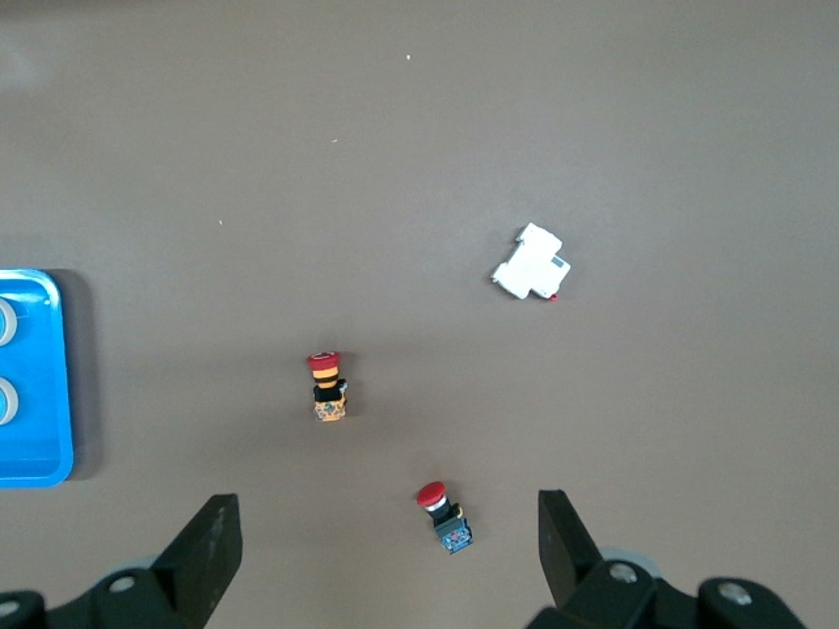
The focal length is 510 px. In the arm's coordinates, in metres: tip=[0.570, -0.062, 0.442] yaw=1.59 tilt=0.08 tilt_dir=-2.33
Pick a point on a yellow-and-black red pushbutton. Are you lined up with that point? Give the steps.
Yellow-and-black red pushbutton: at (325, 383)
Where the gripper would land: (430, 343)
Error right in the image ~ -0.121 m
Error up in the image ~ -0.043 m
Image right, in the arm's axes = (cos(yaw), sin(yaw)) = (cos(1.59), sin(1.59)) = (-0.019, 1.000)
Image up, in the arm's axes = (-sin(yaw), cos(yaw)) = (-1.000, -0.019)
Move = error right * image right + error up * image up = -0.121 * (-0.019, 1.000) + (-0.043) * (-1.000, -0.019) = (0.045, -0.120) m
Goal = tip + move = (0.570, -0.062) + (0.045, -0.120) = (0.615, -0.182) m
Length of the move = sqrt(0.045**2 + (-0.120)**2) = 0.128 m
Lined up (within 0.02 m)? 0.128 >= 0.02, so no
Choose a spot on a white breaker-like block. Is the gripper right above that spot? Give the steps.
White breaker-like block: at (531, 260)
Where the gripper would land: (430, 343)
Error right in the image ~ 0.114 m
Error up in the image ~ 0.096 m
Image right, in the arm's axes = (cos(yaw), sin(yaw)) = (cos(1.59), sin(1.59)) = (-0.019, 1.000)
Image up, in the arm's axes = (-sin(yaw), cos(yaw)) = (-1.000, -0.019)
Move = error right * image right + error up * image up = 0.114 * (-0.019, 1.000) + 0.096 * (-1.000, -0.019) = (-0.098, 0.112) m
Goal = tip + move = (0.570, -0.062) + (-0.098, 0.112) = (0.472, 0.050) m
Length of the move = sqrt((-0.098)**2 + 0.112**2) = 0.149 m
Lined up (within 0.02 m)? 0.149 >= 0.02, so no
